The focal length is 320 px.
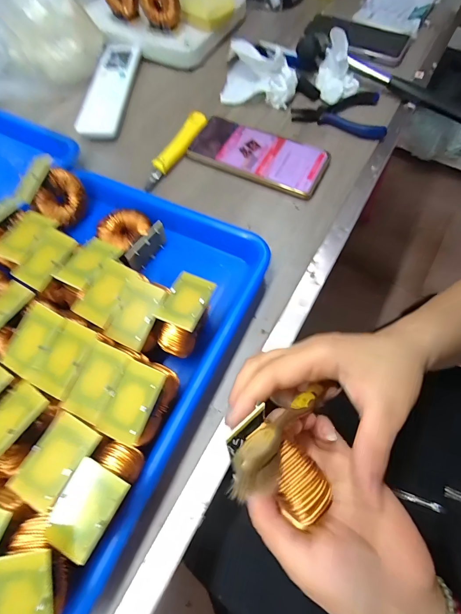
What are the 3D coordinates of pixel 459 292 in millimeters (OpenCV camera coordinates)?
(203, -13, 283)

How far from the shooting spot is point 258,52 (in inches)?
17.31

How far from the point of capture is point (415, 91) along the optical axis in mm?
431

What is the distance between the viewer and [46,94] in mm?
431

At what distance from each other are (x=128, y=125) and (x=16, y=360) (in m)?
0.338

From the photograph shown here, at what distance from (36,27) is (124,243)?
0.306 m

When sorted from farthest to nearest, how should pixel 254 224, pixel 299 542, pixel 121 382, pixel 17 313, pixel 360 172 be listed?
pixel 360 172 → pixel 254 224 → pixel 17 313 → pixel 121 382 → pixel 299 542

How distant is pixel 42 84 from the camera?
42.2 centimetres

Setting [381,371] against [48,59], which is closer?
[381,371]

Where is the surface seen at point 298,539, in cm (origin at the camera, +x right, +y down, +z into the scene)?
(3.5, 12.2, 16.8)

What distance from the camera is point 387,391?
0.190 m

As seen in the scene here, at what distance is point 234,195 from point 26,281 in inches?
9.17

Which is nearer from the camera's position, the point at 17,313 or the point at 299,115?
the point at 17,313

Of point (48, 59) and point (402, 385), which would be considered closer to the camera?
point (402, 385)

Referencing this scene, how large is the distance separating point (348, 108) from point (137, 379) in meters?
0.452

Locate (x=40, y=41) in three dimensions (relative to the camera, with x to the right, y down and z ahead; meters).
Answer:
(-0.228, -0.319, 0.385)

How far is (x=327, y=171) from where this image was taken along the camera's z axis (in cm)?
38.7

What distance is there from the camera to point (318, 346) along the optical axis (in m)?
0.198

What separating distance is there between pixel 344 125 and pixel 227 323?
30.7 centimetres

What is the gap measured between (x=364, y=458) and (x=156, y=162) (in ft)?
1.179

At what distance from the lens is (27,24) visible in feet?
1.213

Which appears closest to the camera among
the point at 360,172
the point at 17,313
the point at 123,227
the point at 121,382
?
the point at 121,382

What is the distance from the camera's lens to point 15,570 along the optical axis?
0.552ft
